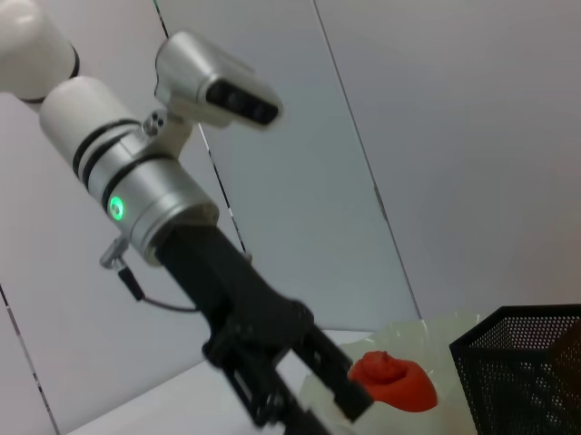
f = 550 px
distance the point at <325, 81> to the point at <331, 47> (centimeters): 4.5
depth reading for the point at <305, 51> (centimeters): 73.7
the point at <507, 103> camera range (centimeters): 53.7
the point at <331, 47> distance from lens (centimeters): 69.7
the point at <325, 81> camera depth (centimeters): 72.5
the point at <357, 188> depth value (centimeters): 74.6
estimated depth of the point at <405, 17> (centimeters): 59.7
